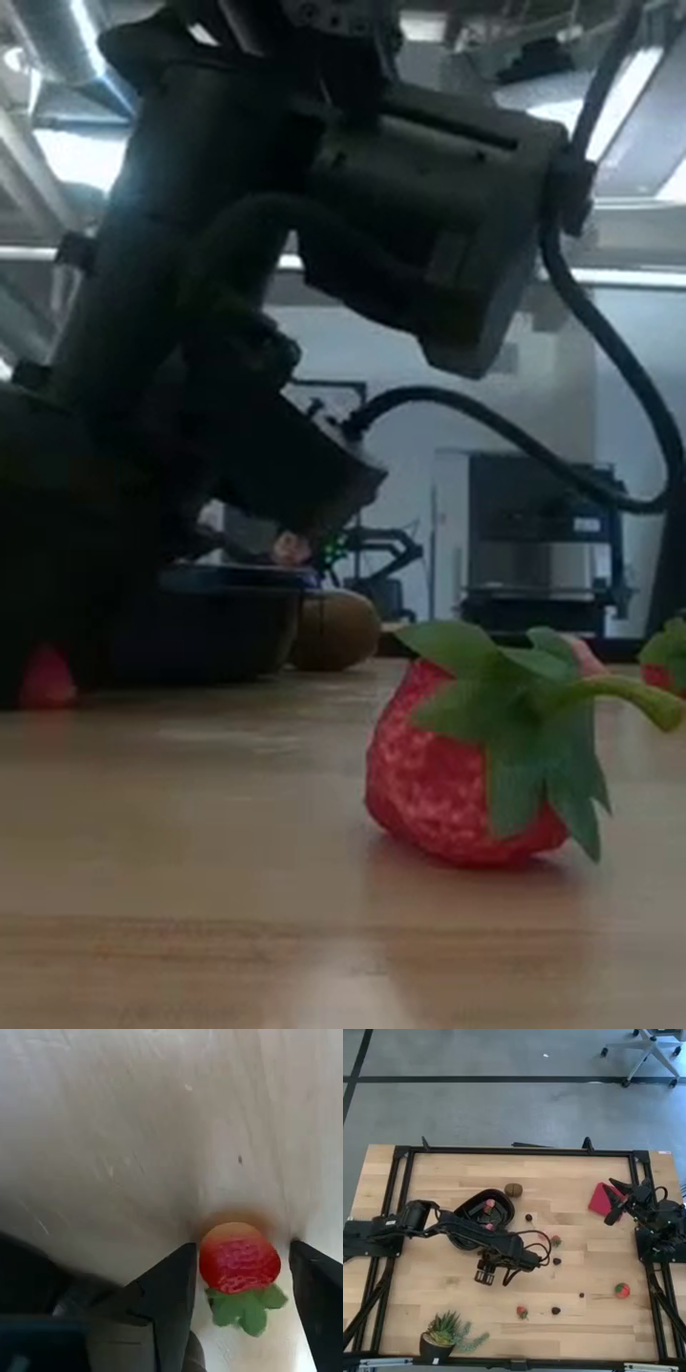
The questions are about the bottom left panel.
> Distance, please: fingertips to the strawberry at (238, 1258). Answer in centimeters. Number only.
1.7
